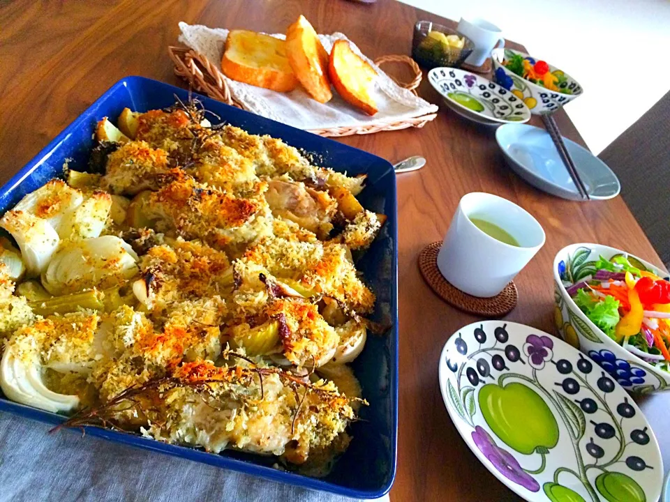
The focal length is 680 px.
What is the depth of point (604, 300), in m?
0.62
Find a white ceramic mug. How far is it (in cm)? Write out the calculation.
Pixel: (484, 250)
Edge pixels: (453, 284), (520, 207)
Size in pixels = √((520 - 453)² + (284 - 207)²) = 102 px
Physical size ≈ 9.5 cm
Depth = focal length × physical size / size in pixels = 680 × 9.5 / 102 = 63.3 cm
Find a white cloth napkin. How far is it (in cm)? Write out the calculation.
Pixel: (299, 97)
Edge pixels: (179, 41), (435, 112)
Size in pixels = √((435 - 179)² + (112 - 41)²) = 266 px
Physical size ≈ 31.1 cm
Depth = focal length × physical size / size in pixels = 680 × 31.1 / 266 = 79.5 cm
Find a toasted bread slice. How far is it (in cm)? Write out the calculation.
Pixel: (308, 59)
Edge pixels: (296, 21), (323, 102)
Size in pixels = √((323 - 296)² + (102 - 21)²) = 85 px
Physical size ≈ 10.0 cm
Depth = focal length × physical size / size in pixels = 680 × 10.0 / 85 = 80.0 cm
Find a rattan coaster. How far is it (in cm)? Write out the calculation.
Pixel: (458, 295)
Edge pixels: (419, 264), (508, 312)
Size in pixels = √((508 - 419)² + (312 - 264)²) = 101 px
Physical size ≈ 9.7 cm
Depth = focal length × physical size / size in pixels = 680 × 9.7 / 101 = 65.3 cm
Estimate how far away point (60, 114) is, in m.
0.66
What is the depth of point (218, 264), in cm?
54.1
